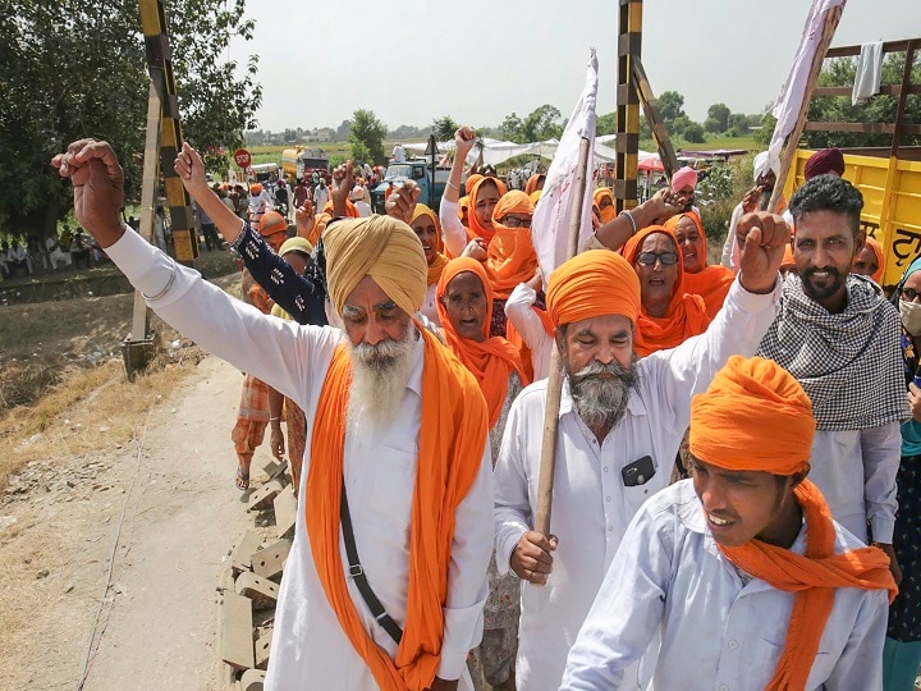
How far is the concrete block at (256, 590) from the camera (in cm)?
374.6
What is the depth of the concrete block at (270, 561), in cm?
398.4
